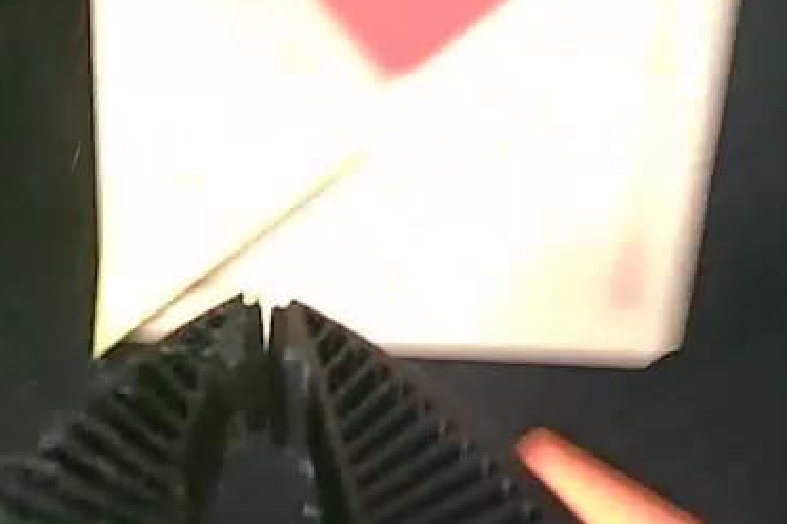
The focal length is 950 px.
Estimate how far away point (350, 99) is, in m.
0.195
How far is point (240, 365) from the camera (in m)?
0.119
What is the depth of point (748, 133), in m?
0.202
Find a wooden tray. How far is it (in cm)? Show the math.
Location: (701, 19)
Edges: (92, 37), (728, 57)
Size in the image = sqrt((728 - 92)^2 + (57 - 37)^2) = 636 px
Physical size ≈ 12.8 cm
Depth = focal length * physical size / size in the image = 950 * 12.8 / 636 = 19.1 cm
